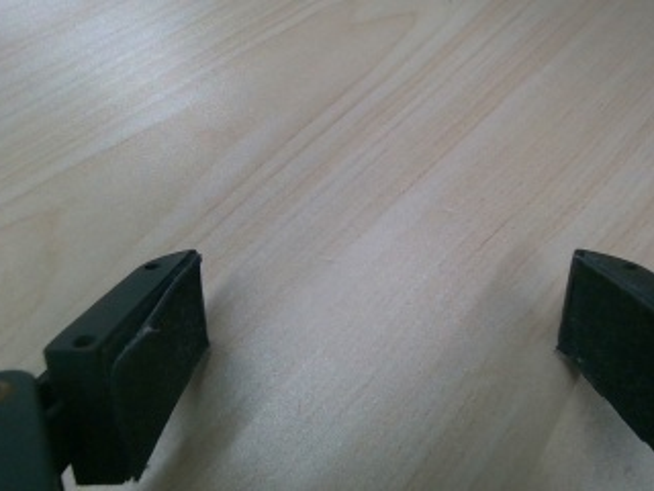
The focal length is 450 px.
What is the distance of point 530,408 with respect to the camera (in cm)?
9.9

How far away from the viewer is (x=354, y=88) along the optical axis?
145 millimetres

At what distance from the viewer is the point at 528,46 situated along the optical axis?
15.2 centimetres

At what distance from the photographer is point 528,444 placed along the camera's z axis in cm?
9.6

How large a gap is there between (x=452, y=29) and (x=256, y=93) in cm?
7.4

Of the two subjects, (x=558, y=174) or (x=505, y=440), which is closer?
(x=505, y=440)

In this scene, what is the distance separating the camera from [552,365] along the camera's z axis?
103 mm

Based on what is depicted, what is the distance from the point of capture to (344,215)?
12.4 cm

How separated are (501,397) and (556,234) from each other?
4.8cm

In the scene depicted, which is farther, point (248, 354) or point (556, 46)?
point (556, 46)

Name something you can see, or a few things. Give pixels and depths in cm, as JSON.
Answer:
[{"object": "table", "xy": [315, 154], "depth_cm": 13.3}]

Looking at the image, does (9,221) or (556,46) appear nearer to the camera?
(9,221)

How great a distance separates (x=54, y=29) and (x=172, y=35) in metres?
0.044

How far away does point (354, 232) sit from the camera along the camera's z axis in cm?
12.1

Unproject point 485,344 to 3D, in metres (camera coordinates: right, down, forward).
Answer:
(0.038, 0.024, 0.106)

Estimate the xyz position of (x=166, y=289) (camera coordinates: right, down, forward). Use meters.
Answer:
(-0.028, 0.008, 0.077)

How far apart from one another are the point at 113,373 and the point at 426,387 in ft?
0.224

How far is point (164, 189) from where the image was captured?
0.129 metres
